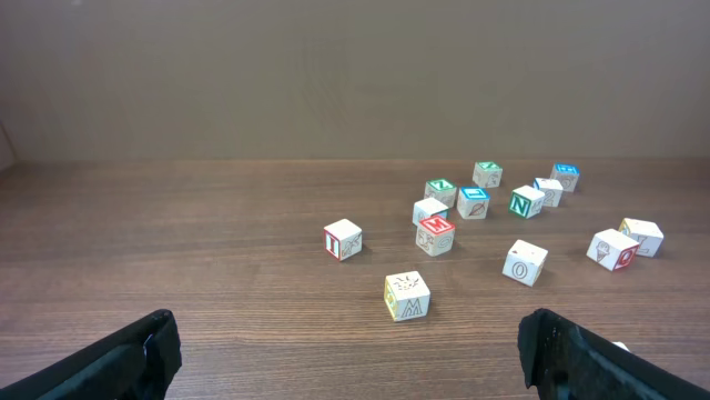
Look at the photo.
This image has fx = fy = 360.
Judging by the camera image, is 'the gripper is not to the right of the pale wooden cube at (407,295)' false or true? true
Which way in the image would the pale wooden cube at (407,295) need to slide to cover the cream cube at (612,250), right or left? right
